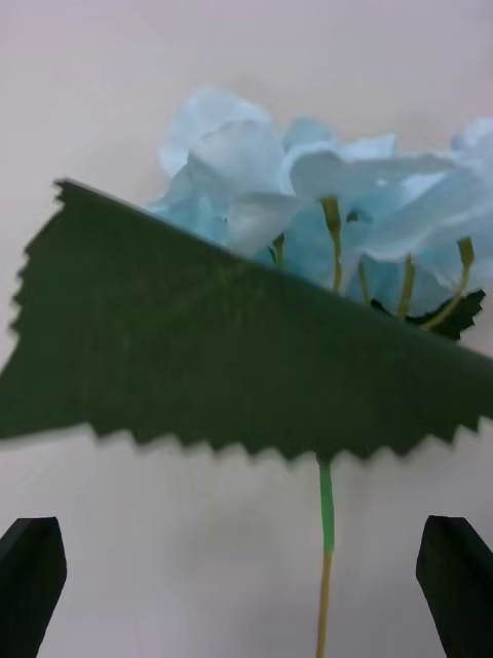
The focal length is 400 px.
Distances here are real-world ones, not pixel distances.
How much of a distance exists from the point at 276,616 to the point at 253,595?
0.01m

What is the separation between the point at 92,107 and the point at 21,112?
1.41 inches

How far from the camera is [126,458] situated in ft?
0.59

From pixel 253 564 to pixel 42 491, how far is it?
10.0cm

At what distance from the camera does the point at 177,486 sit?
0.579ft

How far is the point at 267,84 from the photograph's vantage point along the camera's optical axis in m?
0.20

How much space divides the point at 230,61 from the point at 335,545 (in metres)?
0.23

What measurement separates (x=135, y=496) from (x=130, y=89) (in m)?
0.20

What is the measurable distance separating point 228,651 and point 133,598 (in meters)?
0.05

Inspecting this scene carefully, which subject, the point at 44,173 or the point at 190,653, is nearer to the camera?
the point at 190,653

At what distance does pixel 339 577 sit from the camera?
172mm

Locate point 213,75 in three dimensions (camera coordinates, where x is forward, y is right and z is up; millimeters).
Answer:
(201, -16, 128)

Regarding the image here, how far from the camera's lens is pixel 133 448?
0.18 metres

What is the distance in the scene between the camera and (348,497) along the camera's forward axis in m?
0.17

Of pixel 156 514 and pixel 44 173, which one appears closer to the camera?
pixel 156 514

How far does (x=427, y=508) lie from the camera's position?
0.17m

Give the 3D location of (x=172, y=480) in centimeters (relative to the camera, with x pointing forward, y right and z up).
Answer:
(17.7, -3.2, -6.7)

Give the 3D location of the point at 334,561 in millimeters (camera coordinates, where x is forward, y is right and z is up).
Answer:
(172, 39, -100)

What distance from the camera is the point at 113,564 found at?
6.87 inches

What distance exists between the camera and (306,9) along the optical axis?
0.20 meters

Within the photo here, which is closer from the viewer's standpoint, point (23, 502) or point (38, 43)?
point (23, 502)
